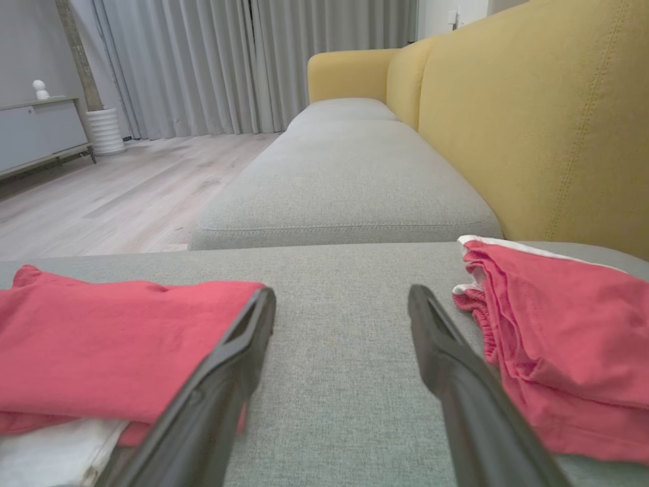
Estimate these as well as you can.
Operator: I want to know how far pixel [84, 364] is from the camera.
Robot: around 18.6 centimetres
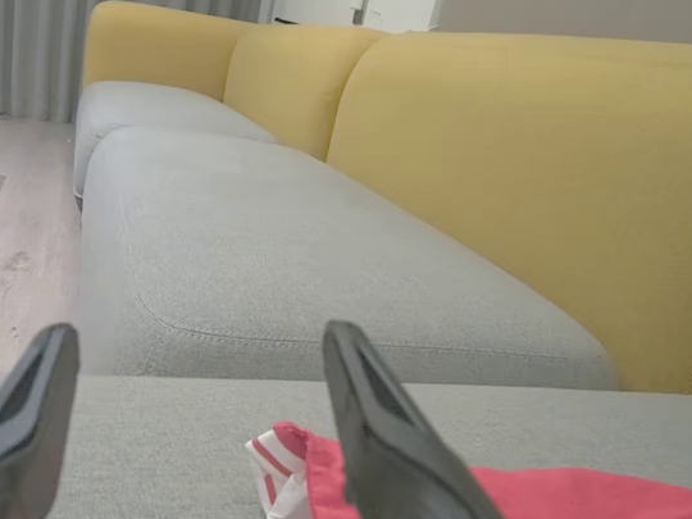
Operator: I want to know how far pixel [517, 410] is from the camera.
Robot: around 46.9 centimetres
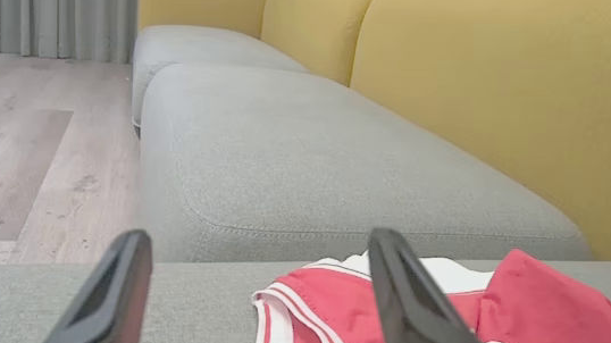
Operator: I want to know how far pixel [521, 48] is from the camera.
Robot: around 99.7 centimetres
